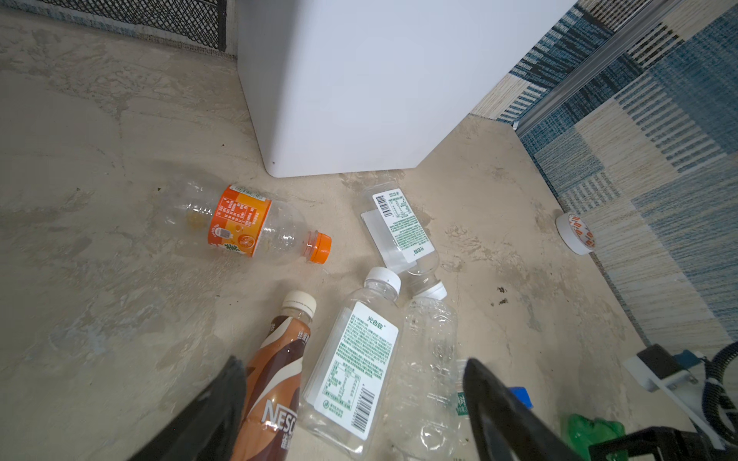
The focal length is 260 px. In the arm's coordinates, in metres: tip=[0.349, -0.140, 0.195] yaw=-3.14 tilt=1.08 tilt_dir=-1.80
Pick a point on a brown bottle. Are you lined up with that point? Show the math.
Brown bottle: at (275, 367)
Going straight down, the gripper lands at: (283, 386)
Offset right in the image ≈ -0.007 m
Offset up in the image ≈ 0.012 m
Image right, in the arm's axes = (cos(yaw), sin(yaw)) = (cos(-3.14), sin(-3.14)) = (-1.000, -0.002)
Image up, in the arm's axes = (-sin(yaw), cos(yaw)) = (0.002, -1.000)
Move = offset right × image right + offset up × image up = -0.007 × (-1.000, -0.002) + 0.012 × (0.002, -1.000) = (0.007, -0.012) m
Goal = tip + move = (0.349, -0.140) + (0.007, -0.012) = (0.356, -0.152) m
Length of the move = √(0.007² + (-0.012)²) = 0.014 m
Lined up (within 0.02 m)? 0.014 < 0.02, so yes
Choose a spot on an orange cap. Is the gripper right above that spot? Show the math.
Orange cap: at (324, 241)
Going straight down, the gripper lands at: (283, 386)
Offset right in the image ≈ 0.026 m
Offset up in the image ≈ 0.123 m
Image right, in the arm's axes = (cos(yaw), sin(yaw)) = (cos(-3.14), sin(-3.14)) = (-1.000, -0.002)
Image up, in the arm's axes = (-sin(yaw), cos(yaw)) = (0.002, -1.000)
Move = offset right × image right + offset up × image up = 0.026 × (-1.000, -0.002) + 0.123 × (0.002, -1.000) = (-0.026, -0.123) m
Goal = tip + move = (0.349, -0.140) + (-0.026, -0.123) = (0.323, -0.263) m
Length of the move = √((-0.026)² + (-0.123)²) = 0.126 m
Lined up (within 0.02 m)? 0.126 ≥ 0.02, so no
